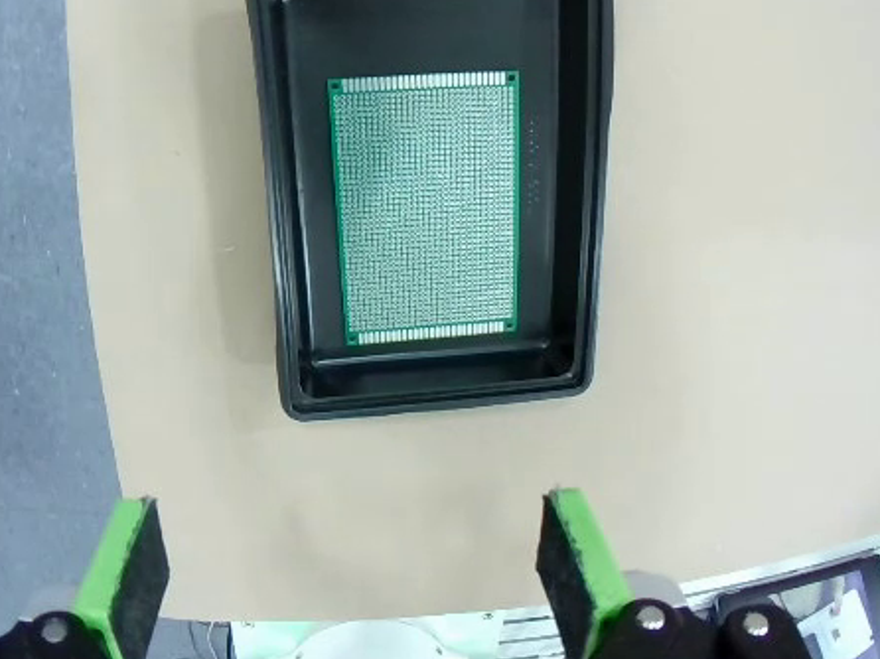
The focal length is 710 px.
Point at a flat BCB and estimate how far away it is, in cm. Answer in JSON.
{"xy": [427, 212], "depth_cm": 30.1}
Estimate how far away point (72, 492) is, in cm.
139.4
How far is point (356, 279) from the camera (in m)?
0.311
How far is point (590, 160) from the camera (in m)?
0.270
